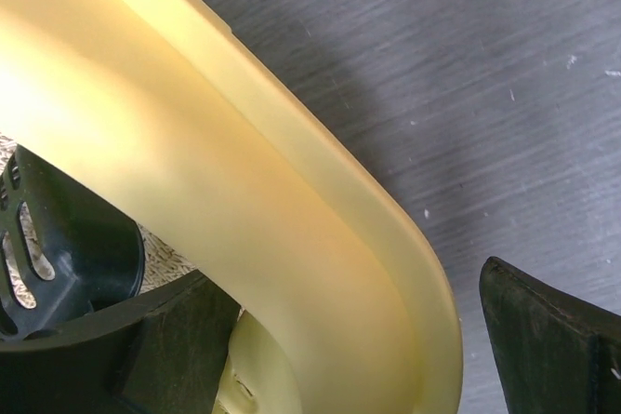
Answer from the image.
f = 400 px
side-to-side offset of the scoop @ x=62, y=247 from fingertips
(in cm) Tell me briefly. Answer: Taken left-right from the claw, the scoop @ x=62, y=247 is located 9.9 cm left.
